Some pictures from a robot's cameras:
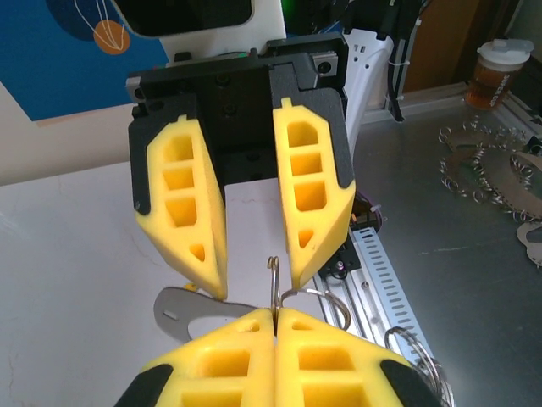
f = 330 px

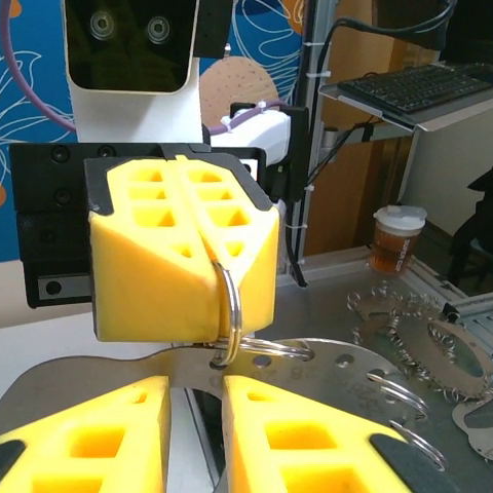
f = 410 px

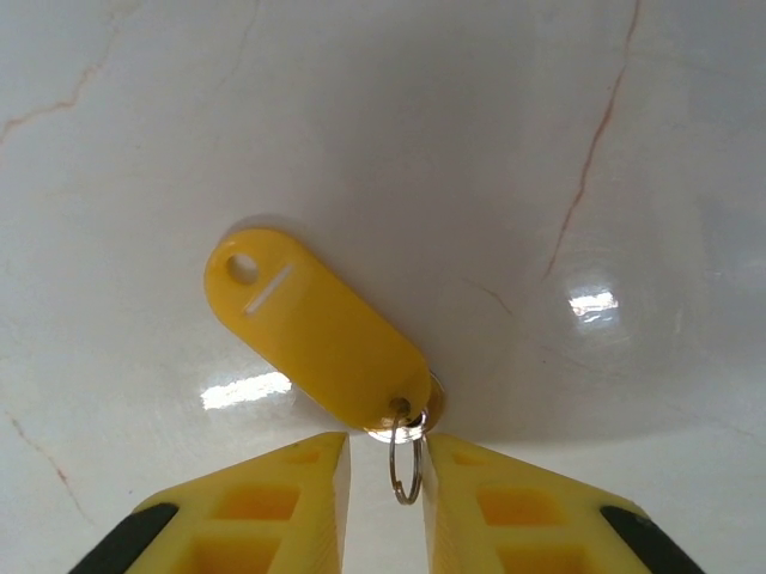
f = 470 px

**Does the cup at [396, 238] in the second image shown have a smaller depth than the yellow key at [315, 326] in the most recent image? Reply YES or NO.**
NO

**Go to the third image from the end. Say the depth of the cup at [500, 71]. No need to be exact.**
about 70 centimeters

